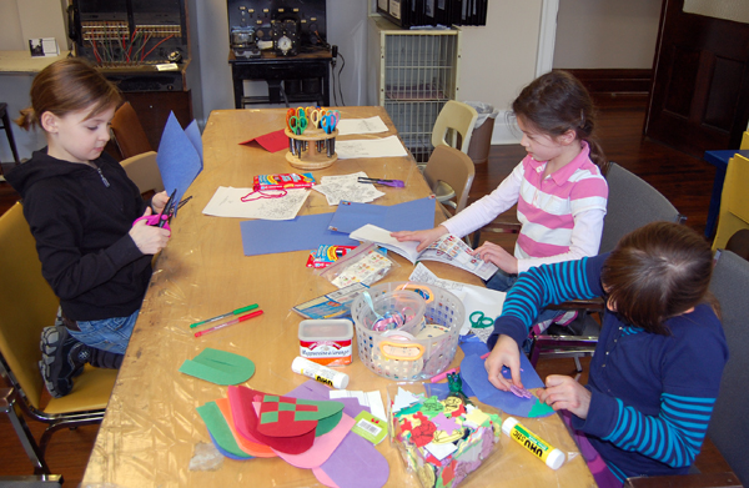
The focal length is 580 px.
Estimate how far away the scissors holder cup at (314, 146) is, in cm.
199.5
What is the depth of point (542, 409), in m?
0.964
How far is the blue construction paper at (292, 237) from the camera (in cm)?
153.3
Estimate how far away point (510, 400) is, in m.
1.000
